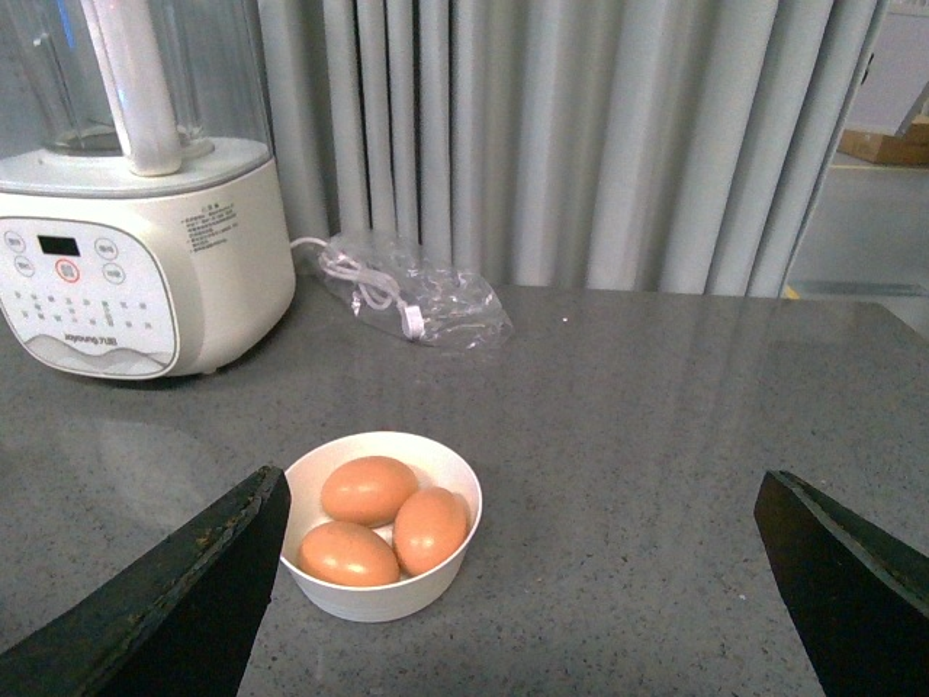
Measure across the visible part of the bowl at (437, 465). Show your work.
True span ≈ 11.6 cm
Edges: (375, 621), (388, 431)
Apparent span = sqrt((388 - 375)^2 + (621 - 431)^2) = 190 px
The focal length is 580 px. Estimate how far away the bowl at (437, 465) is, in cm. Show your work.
Depth = focal length * true span / apparent span = 580 * 11.6 / 190 = 35.4 cm
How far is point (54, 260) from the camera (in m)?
0.417
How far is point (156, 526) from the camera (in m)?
0.367
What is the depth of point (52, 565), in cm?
33.9
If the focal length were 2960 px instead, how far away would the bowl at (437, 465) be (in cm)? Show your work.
Depth = focal length * true span / apparent span = 2960 * 11.6 / 190 = 180.7 cm
